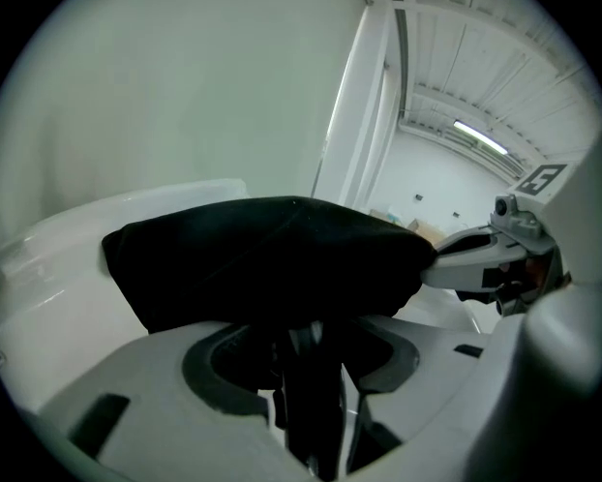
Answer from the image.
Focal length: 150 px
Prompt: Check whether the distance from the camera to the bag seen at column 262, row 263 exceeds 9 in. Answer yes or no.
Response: no

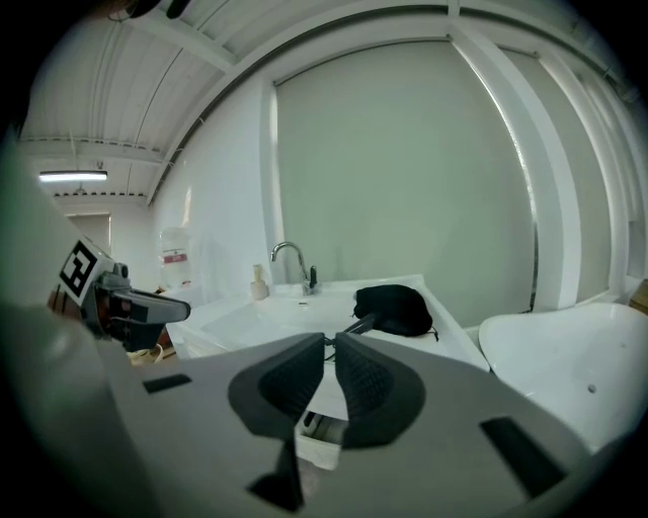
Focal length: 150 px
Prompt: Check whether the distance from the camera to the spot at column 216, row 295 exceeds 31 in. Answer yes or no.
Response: yes

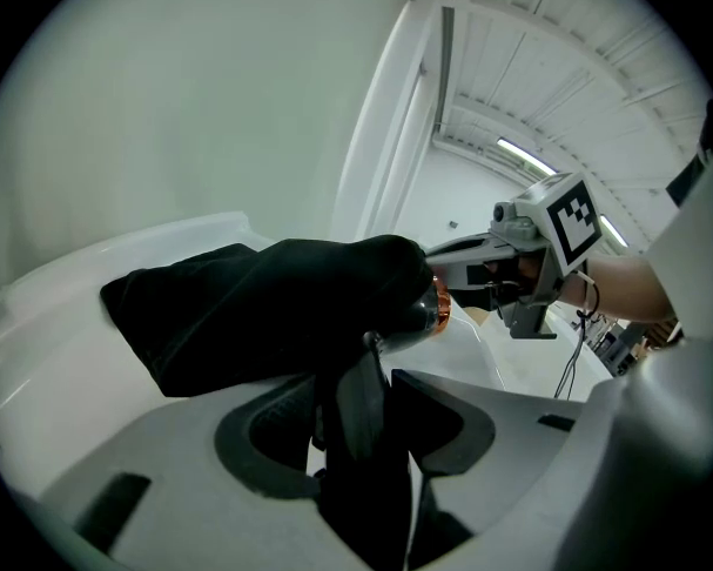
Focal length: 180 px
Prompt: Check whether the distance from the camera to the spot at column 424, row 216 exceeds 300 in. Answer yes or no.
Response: no

